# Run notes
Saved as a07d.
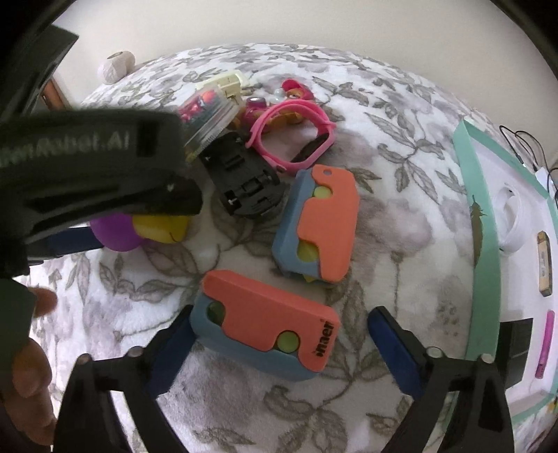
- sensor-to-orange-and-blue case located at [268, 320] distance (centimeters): 9
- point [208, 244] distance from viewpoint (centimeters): 13
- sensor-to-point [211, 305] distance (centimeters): 10
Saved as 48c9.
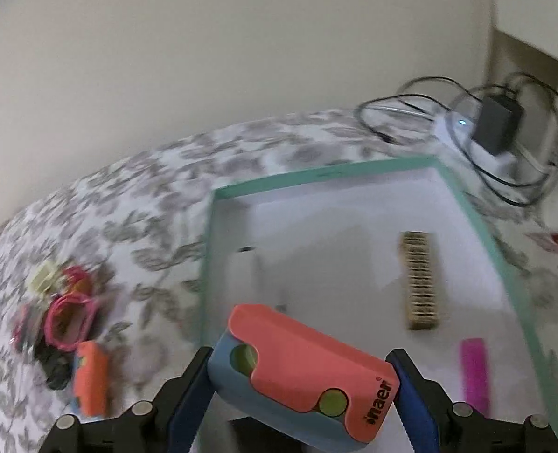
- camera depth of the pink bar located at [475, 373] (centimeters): 14
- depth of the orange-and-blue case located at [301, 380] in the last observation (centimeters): 9
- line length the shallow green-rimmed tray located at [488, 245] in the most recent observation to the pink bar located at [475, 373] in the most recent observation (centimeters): 11
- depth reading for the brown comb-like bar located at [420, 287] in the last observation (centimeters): 18
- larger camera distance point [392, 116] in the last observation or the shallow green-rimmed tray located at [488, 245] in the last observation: point [392, 116] in the last observation
